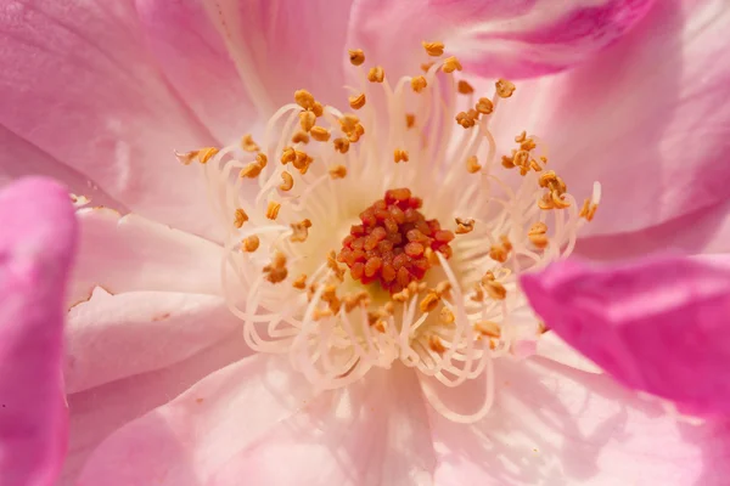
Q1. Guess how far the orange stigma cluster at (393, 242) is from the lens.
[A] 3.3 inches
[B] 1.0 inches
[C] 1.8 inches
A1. [A] 3.3 inches

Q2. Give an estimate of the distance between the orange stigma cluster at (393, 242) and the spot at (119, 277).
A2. 0.6 inches

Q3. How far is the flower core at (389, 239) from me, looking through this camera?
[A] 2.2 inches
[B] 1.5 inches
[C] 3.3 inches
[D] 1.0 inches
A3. [C] 3.3 inches

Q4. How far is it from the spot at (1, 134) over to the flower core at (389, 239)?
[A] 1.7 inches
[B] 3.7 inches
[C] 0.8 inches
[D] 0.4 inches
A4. [C] 0.8 inches

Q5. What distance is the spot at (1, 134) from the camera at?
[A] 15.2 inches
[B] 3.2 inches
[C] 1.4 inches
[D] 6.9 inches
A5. [B] 3.2 inches

